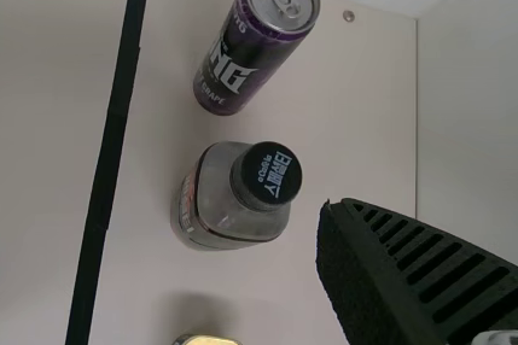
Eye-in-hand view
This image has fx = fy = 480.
Q: will need to grip the cap at (266, 173), how wide is it
Measure in inches.
A: 1.6
Q: Please report the distance between the lens and the cap at (266, 173). Measure in inches.
A: 10.8
Q: From where this photo was taken, how far away is the can at (277, 6) (inches)?
A: 12.6
